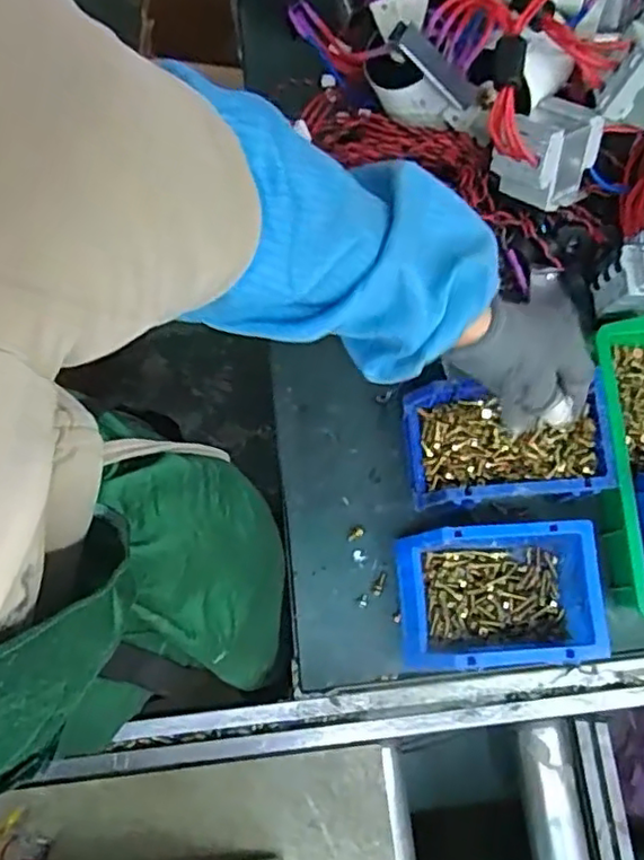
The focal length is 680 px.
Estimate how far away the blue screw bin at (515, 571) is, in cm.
56.6
